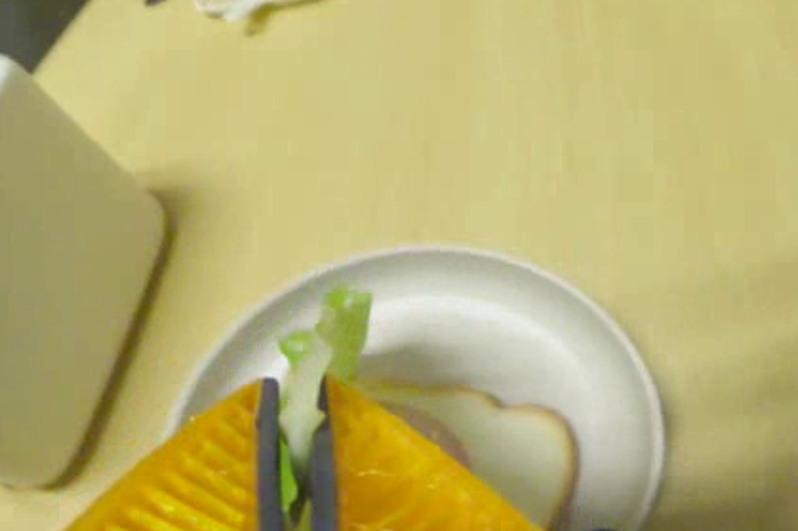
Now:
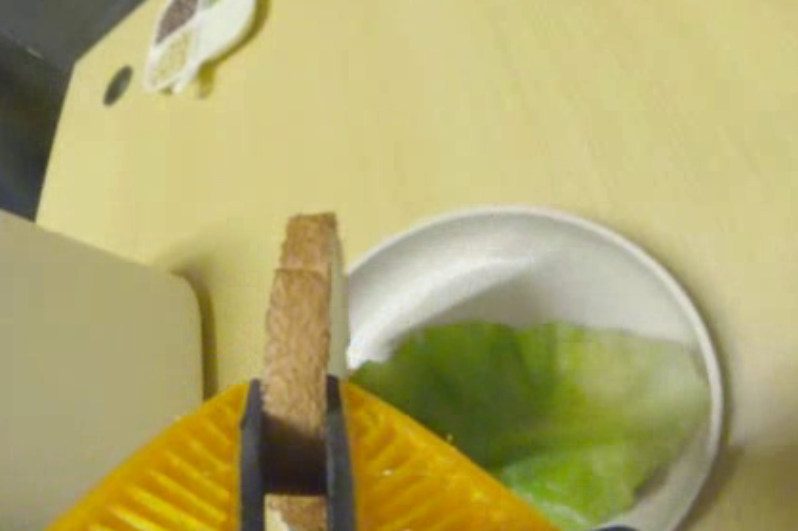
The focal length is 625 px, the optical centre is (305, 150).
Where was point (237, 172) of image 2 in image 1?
[251, 119]
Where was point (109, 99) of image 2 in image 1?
[150, 0]
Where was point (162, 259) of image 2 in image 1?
[145, 174]
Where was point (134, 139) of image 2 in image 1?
[160, 47]
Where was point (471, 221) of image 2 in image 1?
[475, 255]
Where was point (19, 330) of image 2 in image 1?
out of view
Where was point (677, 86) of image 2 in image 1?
[712, 205]
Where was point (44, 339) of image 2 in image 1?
out of view
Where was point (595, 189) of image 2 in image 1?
[597, 268]
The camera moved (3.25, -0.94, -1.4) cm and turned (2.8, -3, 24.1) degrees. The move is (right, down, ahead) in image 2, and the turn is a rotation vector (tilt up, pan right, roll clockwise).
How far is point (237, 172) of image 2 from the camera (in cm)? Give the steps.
Match in image 1: (251, 119)
Lens distortion: small
With the camera's turn undone = (251, 119) rotated by (-2.8, 3, -24.1) degrees = (281, 167)
Parallax in x = 281 - 237 = 44 px
Pixels from centre = 281 - 305 = -24 px
Depth = (focal length × move right - pixels from centre × move ahead) / parallax = (625 × 3.25 - (-24) × (-1.4)) / 44 = (2031.25 - 33.6) / 44 = 1997.65 / 44 = 45.4 cm
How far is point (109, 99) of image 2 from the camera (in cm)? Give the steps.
Match in image 1: (150, 0)
Lens distortion: too large to triangulate
Depth ≈ 70.1 cm
